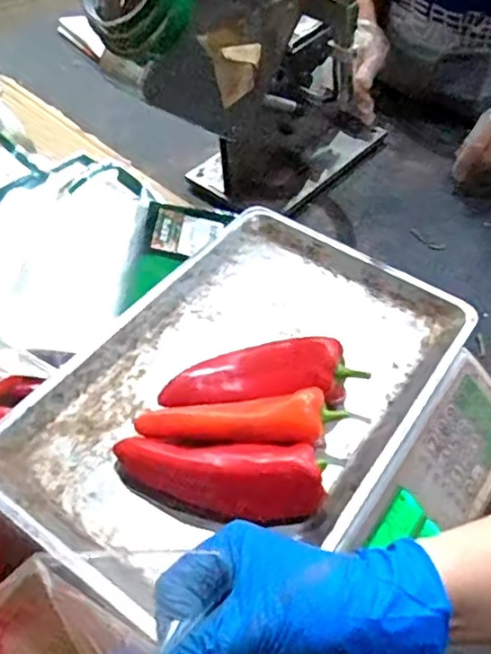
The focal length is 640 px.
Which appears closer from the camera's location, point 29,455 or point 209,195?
point 29,455

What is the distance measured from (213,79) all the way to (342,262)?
0.23 m

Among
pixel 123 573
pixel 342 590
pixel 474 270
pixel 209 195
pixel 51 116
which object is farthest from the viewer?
pixel 51 116

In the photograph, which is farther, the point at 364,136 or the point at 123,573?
the point at 364,136

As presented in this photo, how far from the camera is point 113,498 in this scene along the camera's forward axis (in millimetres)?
459

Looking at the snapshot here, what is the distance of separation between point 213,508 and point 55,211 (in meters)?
0.43

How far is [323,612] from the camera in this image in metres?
0.31

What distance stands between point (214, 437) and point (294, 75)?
51.1 cm

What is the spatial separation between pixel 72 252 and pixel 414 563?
0.53 metres

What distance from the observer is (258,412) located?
1.483 feet

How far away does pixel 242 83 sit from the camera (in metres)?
0.66

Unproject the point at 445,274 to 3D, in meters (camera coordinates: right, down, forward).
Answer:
(0.238, -0.063, 0.731)

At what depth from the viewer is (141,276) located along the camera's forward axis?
68.9 centimetres

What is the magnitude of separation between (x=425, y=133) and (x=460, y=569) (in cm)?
72.5

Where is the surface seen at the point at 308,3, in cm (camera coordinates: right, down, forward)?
(6.7, -34.3, 64.3)

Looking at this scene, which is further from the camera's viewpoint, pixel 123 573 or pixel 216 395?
pixel 216 395

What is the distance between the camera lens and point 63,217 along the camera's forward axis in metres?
0.73

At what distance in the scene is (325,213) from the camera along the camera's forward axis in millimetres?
807

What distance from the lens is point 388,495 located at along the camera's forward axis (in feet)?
1.57

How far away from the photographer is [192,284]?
571mm

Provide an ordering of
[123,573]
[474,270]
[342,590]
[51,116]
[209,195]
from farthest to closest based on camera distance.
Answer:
[51,116], [209,195], [474,270], [123,573], [342,590]

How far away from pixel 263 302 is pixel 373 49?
542 millimetres

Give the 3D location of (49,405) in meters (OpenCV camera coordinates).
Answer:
(-0.143, 0.056, 0.496)
